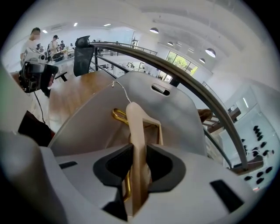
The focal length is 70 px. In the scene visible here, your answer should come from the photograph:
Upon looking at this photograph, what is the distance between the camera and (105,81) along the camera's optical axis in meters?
0.523

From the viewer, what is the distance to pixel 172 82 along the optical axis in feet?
1.373

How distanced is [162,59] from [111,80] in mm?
467

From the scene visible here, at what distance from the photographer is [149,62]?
0.432 metres

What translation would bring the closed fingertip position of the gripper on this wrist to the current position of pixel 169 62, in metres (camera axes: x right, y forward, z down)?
(0.209, 0.261, -0.379)

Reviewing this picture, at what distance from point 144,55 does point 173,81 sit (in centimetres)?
29.7

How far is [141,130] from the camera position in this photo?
0.106m

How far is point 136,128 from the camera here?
0.341ft

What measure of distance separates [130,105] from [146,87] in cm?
8.2

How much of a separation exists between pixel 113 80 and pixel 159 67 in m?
0.424

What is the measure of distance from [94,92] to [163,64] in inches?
20.74

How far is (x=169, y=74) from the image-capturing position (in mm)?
394

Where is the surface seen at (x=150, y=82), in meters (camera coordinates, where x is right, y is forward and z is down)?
(0.042, 0.228, -0.105)

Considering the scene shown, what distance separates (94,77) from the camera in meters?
0.520

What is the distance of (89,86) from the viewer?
437 millimetres

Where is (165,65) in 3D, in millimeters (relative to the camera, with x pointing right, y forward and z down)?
(171, 376, -308)

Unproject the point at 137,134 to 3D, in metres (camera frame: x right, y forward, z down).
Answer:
(-0.004, 0.101, 0.038)

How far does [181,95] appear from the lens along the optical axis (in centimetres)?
21.8

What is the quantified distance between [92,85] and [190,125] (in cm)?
64.8
